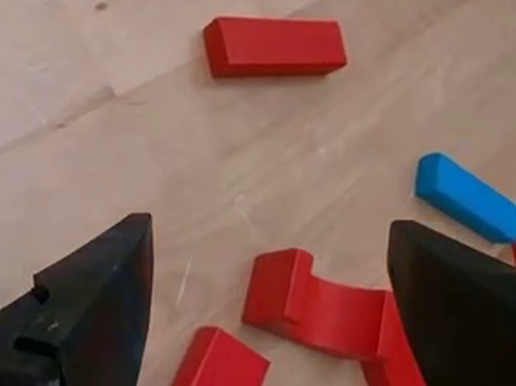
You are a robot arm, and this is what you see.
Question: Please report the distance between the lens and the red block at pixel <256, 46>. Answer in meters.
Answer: Approx. 0.267 meters.

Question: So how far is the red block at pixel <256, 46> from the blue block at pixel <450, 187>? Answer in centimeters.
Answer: Approx. 14.2 centimeters.

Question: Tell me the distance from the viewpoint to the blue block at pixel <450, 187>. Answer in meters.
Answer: Approx. 0.318 meters.

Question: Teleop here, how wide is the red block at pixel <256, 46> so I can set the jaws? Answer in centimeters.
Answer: Approx. 2.7 centimeters.

